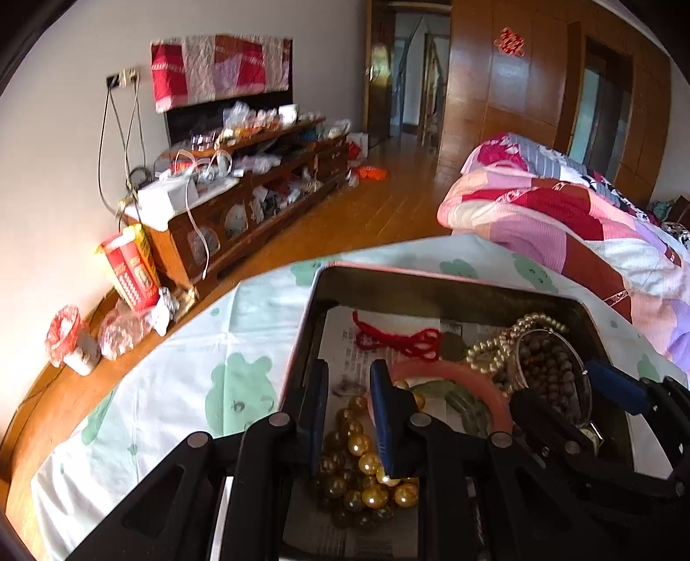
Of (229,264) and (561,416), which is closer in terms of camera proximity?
(561,416)

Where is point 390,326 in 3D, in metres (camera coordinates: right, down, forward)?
(0.030, 0.030, 0.176)

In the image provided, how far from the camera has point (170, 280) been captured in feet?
3.385

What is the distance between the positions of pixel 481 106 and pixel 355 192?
1.731m

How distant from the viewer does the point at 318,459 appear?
7.0 cm

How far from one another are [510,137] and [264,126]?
140.8cm

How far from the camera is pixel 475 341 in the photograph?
0.555ft

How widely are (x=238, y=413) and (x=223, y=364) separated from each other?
0.113 ft

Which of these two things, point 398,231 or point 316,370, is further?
point 398,231

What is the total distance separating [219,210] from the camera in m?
0.961

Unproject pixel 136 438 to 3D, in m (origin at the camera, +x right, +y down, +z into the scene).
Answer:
(-0.126, 0.091, 0.104)

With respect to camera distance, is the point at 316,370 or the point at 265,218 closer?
the point at 316,370

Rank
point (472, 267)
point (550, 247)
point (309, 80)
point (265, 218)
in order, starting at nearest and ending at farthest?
point (472, 267), point (550, 247), point (265, 218), point (309, 80)

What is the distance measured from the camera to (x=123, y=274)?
82.2cm

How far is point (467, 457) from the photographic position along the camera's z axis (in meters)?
0.061

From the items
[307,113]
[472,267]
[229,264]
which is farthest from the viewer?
[307,113]

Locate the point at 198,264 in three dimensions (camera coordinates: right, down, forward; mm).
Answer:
(-579, -69, 961)

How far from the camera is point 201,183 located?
34.67 inches

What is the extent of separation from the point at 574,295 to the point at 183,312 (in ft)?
3.789

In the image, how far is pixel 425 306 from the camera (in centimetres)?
17.3

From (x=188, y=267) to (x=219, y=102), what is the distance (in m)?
0.849

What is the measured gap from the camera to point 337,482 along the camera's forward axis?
0.304ft

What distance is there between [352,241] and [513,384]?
1265mm
